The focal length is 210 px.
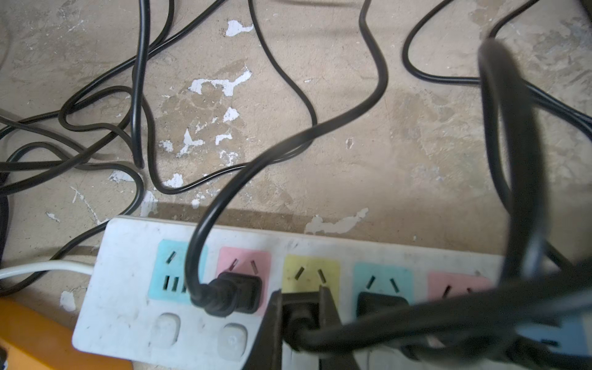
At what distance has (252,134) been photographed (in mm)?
187

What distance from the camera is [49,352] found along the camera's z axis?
0.135 meters

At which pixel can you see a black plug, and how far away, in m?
[299, 312], 0.080 m

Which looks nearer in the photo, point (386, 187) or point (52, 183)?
point (386, 187)

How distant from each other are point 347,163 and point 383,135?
1.52 inches

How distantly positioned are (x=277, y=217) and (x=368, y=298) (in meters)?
0.082

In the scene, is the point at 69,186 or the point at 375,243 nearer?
the point at 375,243

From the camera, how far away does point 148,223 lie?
14.1 cm

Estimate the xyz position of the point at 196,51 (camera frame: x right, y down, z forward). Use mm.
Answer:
(-102, -130, 217)

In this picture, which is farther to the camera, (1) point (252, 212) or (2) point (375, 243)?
(1) point (252, 212)

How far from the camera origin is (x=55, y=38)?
24.0cm

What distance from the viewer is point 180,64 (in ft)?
0.703

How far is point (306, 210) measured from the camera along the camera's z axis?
0.543 feet

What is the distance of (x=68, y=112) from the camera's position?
0.208 m

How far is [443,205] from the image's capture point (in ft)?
0.517

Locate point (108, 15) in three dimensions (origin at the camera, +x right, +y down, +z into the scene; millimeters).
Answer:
(-219, -184, 243)

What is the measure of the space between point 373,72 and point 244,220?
0.170 m

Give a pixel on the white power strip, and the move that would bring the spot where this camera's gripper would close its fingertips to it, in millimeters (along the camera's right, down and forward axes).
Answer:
[128,256], offset (-110, -6, 42)

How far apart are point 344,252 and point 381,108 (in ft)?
0.407
